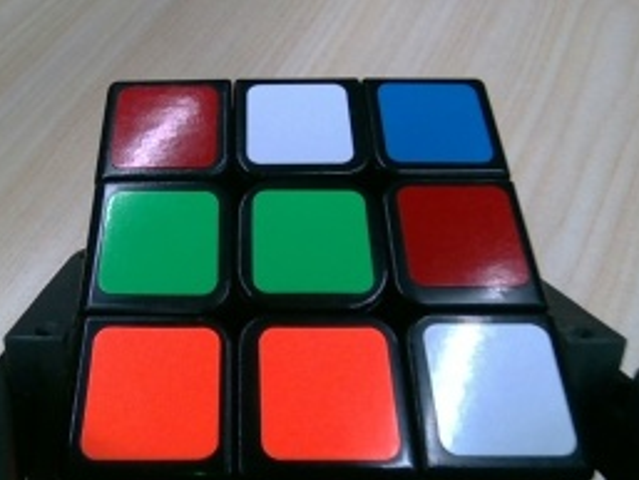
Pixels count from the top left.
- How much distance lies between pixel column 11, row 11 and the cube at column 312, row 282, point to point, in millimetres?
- Just about 159 mm.
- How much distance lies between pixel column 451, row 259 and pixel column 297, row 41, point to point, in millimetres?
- Just about 121 mm.
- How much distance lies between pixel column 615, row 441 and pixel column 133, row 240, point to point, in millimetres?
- Just about 64 mm.
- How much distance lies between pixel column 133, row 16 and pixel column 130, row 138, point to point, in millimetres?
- Just about 118 mm.
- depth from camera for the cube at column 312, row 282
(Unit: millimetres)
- I'd estimate 60 mm.
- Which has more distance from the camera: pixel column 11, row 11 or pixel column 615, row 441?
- It would be pixel column 11, row 11.
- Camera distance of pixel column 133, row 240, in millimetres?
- I'd say 60 mm.
